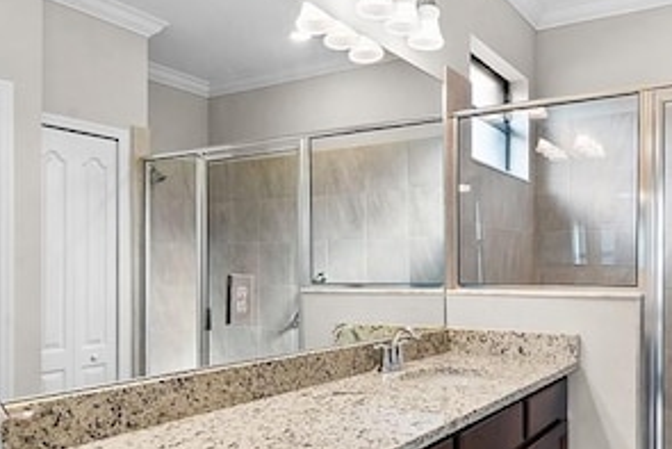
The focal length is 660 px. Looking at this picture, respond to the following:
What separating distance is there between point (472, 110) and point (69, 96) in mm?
1801

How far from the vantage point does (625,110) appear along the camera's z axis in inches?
101

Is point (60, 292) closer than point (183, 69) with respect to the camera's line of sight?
Yes

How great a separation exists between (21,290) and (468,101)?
2.16m

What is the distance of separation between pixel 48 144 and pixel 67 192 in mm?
99

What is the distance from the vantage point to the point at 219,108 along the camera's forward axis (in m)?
1.75

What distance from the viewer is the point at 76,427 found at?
4.12 feet

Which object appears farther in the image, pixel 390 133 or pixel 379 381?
pixel 390 133

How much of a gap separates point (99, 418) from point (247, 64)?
101 centimetres

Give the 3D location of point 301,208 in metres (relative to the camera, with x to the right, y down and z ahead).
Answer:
(-0.10, -0.04, 2.07)

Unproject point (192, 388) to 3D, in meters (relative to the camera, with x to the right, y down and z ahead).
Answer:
(-0.34, 0.39, 1.54)

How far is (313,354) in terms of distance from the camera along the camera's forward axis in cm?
200

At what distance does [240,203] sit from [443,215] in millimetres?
1073

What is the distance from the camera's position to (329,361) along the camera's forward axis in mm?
2048

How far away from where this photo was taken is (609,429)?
7.68 ft

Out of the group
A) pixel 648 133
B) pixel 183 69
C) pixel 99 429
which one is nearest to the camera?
pixel 99 429

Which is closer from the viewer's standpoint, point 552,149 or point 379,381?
point 379,381

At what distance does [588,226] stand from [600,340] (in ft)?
1.81

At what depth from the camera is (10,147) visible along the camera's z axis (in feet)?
3.99

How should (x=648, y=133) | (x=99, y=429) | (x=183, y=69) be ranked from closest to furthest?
(x=99, y=429) → (x=183, y=69) → (x=648, y=133)

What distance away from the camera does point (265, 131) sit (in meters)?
1.91

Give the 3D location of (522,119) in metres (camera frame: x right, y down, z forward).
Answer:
(0.81, -0.44, 2.88)

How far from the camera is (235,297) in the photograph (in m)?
1.79
